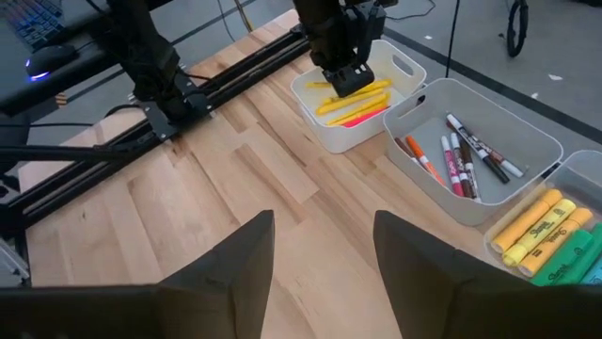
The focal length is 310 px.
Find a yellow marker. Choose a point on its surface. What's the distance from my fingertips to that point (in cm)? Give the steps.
Where the fingertips would meet: pixel (328, 223), depth: about 10.9 cm
Yellow marker: pixel (513, 232), depth: about 38.3 cm
Forward = object depth - fingertip depth = 38.3 - 10.9 = 27.4 cm
Right of the fingertips: about 26.1 cm
Down from the fingertips: about 5.8 cm
Total distance = sqrt(forward^2 + right^2 + down^2) = sqrt(27.4^2 + 26.1^2 + 5.8^2) = 38.3 cm
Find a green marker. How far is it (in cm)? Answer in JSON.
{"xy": [557, 266], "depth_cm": 34.8}
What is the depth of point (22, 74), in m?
0.767
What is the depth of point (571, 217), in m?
0.381
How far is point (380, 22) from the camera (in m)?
0.429
